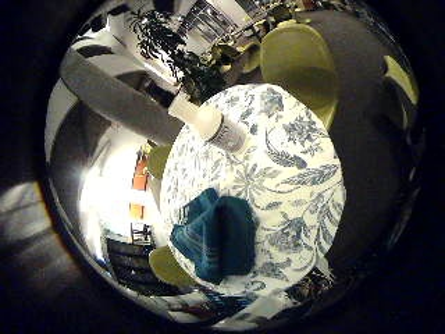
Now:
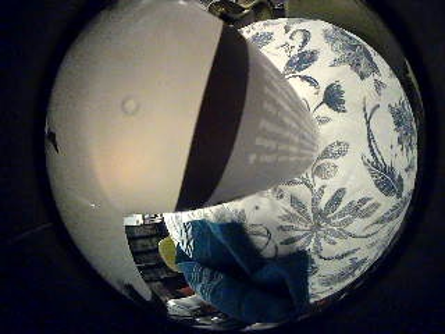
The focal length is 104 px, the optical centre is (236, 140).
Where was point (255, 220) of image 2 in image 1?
[224, 186]
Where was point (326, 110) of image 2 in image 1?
[250, 135]
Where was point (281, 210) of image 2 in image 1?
[233, 177]
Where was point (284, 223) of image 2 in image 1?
[235, 183]
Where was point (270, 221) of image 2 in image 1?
[230, 185]
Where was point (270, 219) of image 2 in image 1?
[230, 183]
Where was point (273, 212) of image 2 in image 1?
[230, 179]
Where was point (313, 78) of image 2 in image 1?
[248, 122]
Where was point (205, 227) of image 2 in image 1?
[197, 201]
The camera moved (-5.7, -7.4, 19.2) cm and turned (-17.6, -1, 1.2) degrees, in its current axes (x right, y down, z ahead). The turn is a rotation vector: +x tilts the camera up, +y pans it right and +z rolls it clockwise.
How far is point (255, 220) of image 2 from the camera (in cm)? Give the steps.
Match in image 1: (224, 186)
Lens distortion: too large to triangulate
Depth by eye ~ 12.7 cm
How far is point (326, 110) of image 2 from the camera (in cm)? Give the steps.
Match in image 1: (250, 135)
Lens distortion: too large to triangulate
Depth by eye ~ 9.2 cm
